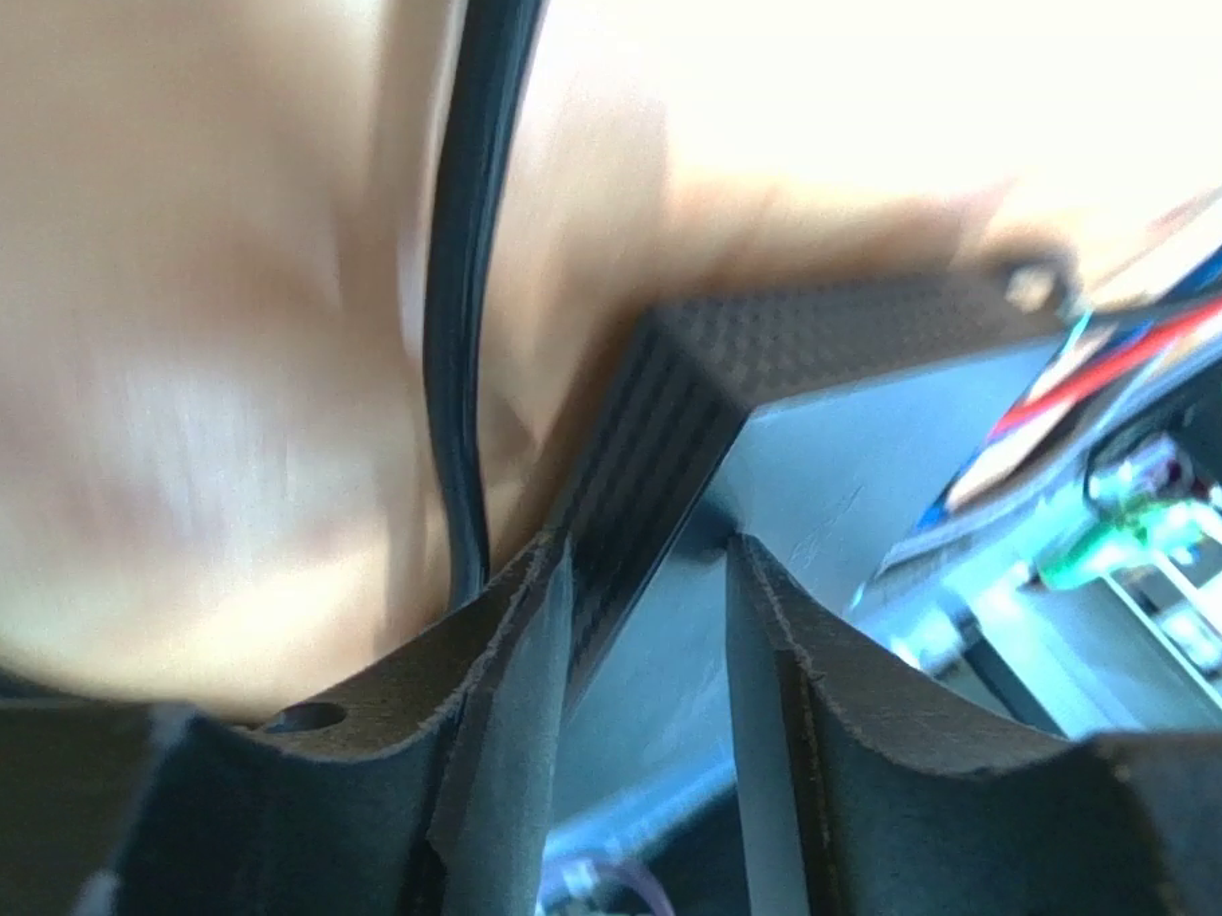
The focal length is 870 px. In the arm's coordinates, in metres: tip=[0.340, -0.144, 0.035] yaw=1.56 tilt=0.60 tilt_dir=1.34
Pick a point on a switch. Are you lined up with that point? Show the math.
Switch: pixel (687, 384)
Spot straight below the gripper: (646, 552)
Offset right in the picture ≈ 0.013 m
Offset up in the picture ≈ 0.030 m
Picture right, in the arm's axes = (cos(yaw), sin(yaw)) = (cos(1.56), sin(1.56)) = (0.011, 1.000)
Picture up, in the arm's axes = (-sin(yaw), cos(yaw)) = (-1.000, 0.011)
Move = offset right × picture right + offset up × picture up = 0.013 × (0.011, 1.000) + 0.030 × (-1.000, 0.011) = (-0.030, 0.013) m
Target = tip + move = (0.340, -0.144) + (-0.030, 0.013) = (0.310, -0.131) m
Distance to move = √((-0.030)² + 0.013²) = 0.033 m
Lined up (within 0.02 m)? 0.033 ≥ 0.02, so no
